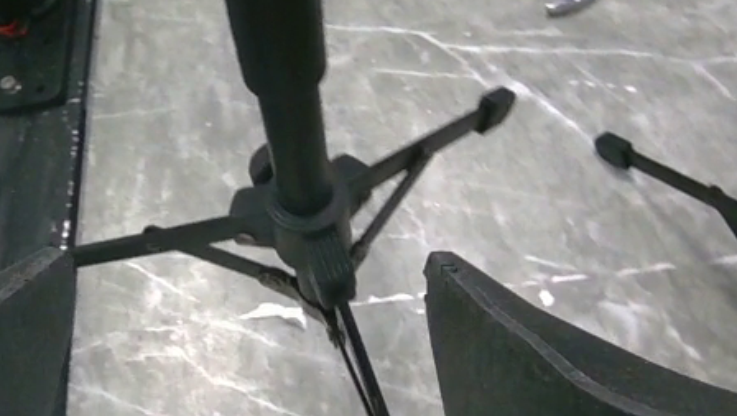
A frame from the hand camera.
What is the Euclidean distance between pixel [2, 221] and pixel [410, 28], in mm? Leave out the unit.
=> 280
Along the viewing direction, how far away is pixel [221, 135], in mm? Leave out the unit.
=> 427
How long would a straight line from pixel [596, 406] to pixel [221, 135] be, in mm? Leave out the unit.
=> 376
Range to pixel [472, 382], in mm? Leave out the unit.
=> 115
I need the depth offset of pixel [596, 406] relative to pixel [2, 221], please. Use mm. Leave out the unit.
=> -345
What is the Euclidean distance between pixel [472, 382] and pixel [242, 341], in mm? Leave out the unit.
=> 275
